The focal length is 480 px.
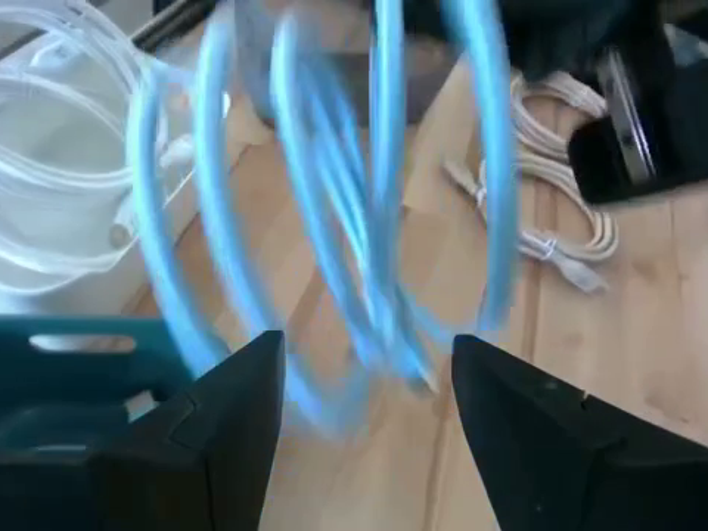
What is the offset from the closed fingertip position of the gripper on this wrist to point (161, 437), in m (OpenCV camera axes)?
(-0.028, 0.002, -0.050)

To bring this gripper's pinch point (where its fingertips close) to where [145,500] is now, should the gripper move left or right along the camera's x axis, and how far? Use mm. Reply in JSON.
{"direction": "left", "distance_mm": 23}

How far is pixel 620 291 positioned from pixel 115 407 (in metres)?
0.406

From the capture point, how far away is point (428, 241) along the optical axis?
1.338 ft

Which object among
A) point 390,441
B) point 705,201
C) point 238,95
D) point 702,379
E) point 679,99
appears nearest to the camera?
point 679,99

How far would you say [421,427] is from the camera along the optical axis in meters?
0.307

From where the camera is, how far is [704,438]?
0.357m

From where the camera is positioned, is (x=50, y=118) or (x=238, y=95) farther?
(x=238, y=95)

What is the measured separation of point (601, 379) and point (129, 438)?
37.9 centimetres

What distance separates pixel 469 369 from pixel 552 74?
14.9 centimetres

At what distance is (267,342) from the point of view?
3.87 inches

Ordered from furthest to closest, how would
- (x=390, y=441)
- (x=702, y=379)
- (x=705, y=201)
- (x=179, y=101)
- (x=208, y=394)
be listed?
(x=705, y=201)
(x=702, y=379)
(x=179, y=101)
(x=390, y=441)
(x=208, y=394)

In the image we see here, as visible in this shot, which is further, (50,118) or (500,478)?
(50,118)

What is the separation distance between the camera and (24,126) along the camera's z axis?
30.1 centimetres

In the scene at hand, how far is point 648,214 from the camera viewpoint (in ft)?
1.663

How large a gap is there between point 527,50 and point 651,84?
4.7cm

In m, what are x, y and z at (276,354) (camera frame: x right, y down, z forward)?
(-0.015, 0.018, 0.094)

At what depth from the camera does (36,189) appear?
10.03 inches

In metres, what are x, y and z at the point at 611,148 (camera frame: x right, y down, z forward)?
(0.106, -0.049, 0.204)

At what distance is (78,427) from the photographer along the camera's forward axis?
0.818 feet

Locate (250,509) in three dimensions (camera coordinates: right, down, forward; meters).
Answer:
(-0.017, 0.041, 0.078)

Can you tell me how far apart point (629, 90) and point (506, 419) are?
0.496 ft

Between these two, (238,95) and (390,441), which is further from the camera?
(238,95)

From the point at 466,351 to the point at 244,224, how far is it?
0.296 m

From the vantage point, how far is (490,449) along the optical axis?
0.288ft

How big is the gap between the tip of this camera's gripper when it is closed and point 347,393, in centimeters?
20.8

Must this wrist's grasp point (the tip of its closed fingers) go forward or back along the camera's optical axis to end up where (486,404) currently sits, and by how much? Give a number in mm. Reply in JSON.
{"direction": "back", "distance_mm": 20}
